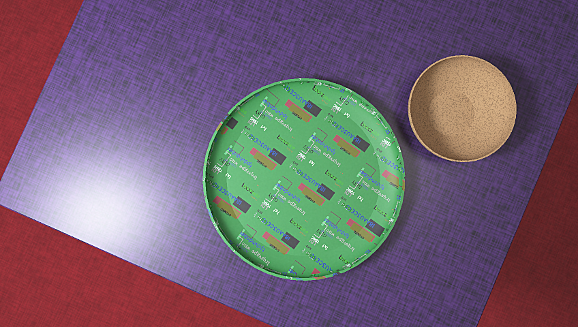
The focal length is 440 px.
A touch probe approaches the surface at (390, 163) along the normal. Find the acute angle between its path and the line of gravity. 29°.
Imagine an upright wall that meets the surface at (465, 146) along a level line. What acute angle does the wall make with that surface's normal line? 36°.
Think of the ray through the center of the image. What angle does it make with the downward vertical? 2°.
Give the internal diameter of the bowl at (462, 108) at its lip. 130 millimeters.
